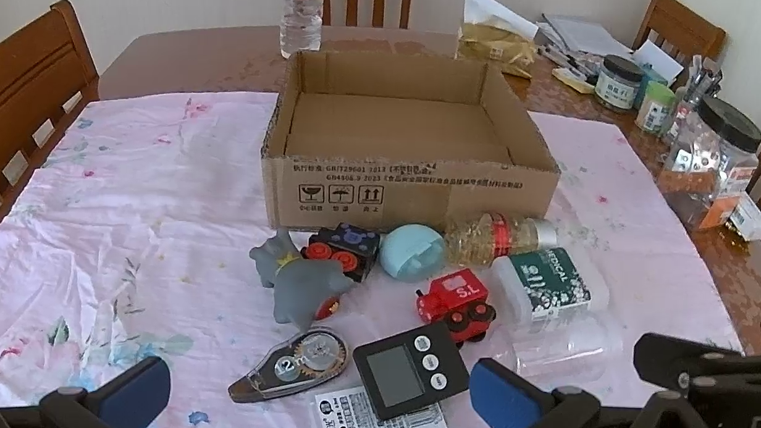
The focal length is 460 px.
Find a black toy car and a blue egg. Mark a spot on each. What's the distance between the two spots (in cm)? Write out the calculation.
Black toy car: pixel (345, 249), depth ~ 35.4 cm
Blue egg: pixel (413, 252), depth ~ 36.1 cm
Difference across the image ~ 5.5 cm
Depth difference = 36.1 - 35.4 = 0.7 cm
Straight-line distance = sqrt(difference across the image**2 + depth difference**2) = sqrt(5.5**2 + 0.7**2) = 5.5 cm
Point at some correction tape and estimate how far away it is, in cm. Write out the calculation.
Position in the image: (293, 372)
Opposite edges: (232, 398), (344, 342)
Size in the image = sqrt((344 - 232)**2 + (398 - 342)**2) = 125 px
Actual size ~ 8.7 cm
Depth = focal length * actual size / size in the image = 460 * 8.7 / 125 = 32.0 cm
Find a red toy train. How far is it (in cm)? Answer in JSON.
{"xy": [456, 307], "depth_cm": 31.7}
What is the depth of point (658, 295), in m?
0.35
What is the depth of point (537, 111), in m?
0.58
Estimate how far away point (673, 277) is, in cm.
36.7
